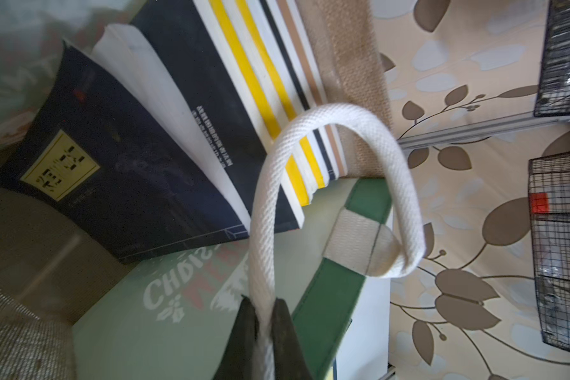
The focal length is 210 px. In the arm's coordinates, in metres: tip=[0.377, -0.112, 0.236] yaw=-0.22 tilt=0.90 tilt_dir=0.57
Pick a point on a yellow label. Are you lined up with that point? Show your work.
Yellow label: pixel (61, 167)
Spot straight below the gripper: (165, 263)
Offset right in the picture ≈ -0.076 m
Offset up in the picture ≈ 0.075 m
Picture right, in the arm's axes = (cos(yaw), sin(yaw)) = (cos(-0.22), sin(-0.22)) = (0.976, -0.218)
Picture up, in the arm's axes = (-sin(yaw), cos(yaw)) = (0.218, 0.976)
Move = offset right × picture right + offset up × picture up = -0.076 × (0.976, -0.218) + 0.075 × (0.218, 0.976) = (-0.058, 0.090) m
New position = tip + move = (0.377, -0.112) + (-0.058, 0.090) = (0.319, -0.022) m
Length of the move = √((-0.058)² + 0.090²) = 0.107 m
Lined up (within 0.02 m)? 0.107 ≥ 0.02, so no
